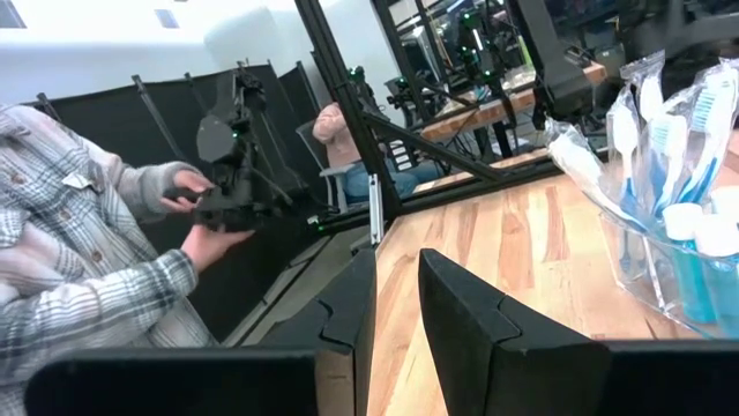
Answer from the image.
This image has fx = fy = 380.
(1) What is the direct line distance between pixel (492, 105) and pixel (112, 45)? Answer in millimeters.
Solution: 3031 mm
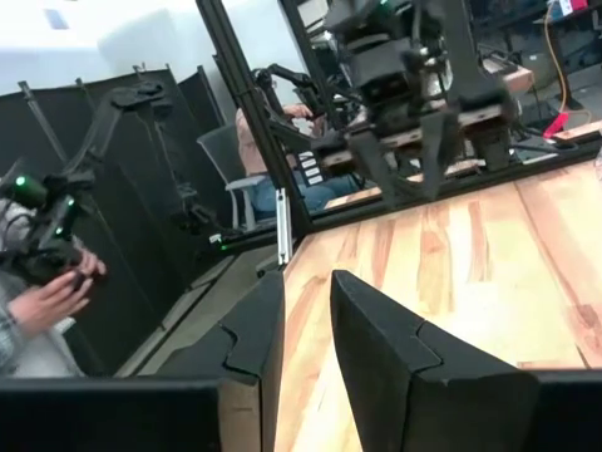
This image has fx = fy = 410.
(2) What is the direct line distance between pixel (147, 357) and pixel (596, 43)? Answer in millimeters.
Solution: 4507 mm
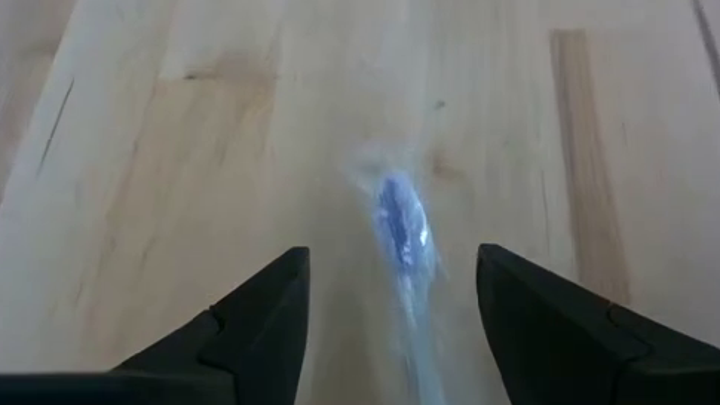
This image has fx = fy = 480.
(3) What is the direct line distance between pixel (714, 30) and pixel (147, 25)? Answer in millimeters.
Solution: 191 mm
